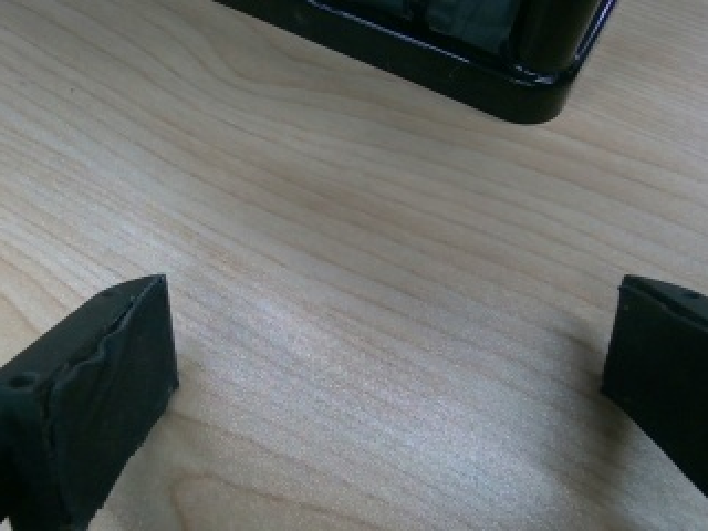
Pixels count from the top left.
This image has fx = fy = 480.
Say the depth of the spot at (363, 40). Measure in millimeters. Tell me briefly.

Around 135 mm.

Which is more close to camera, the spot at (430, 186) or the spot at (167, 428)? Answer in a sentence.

The spot at (167, 428) is closer to the camera.

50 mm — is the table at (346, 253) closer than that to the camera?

no

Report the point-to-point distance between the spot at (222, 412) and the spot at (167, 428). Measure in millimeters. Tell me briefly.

Just about 11 mm.

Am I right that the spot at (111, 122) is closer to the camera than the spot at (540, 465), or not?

no

